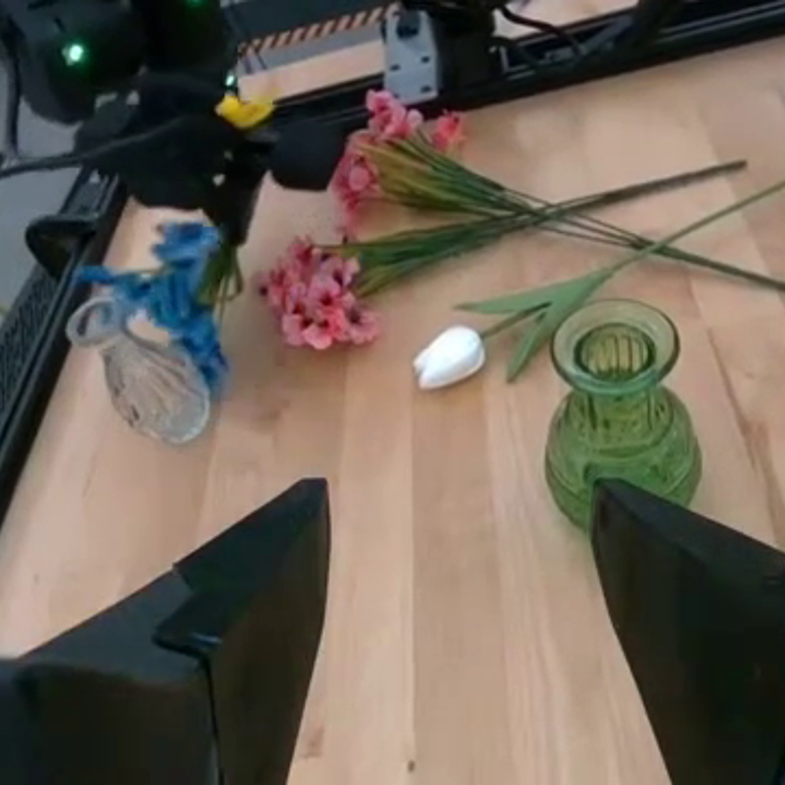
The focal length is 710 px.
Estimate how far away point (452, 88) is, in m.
0.643
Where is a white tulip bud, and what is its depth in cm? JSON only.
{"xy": [450, 358], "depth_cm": 45.0}
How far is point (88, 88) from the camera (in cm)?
37.5
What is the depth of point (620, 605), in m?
0.103
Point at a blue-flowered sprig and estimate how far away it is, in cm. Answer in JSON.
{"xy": [160, 293], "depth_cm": 44.5}
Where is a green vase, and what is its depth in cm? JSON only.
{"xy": [620, 426], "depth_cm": 30.2}
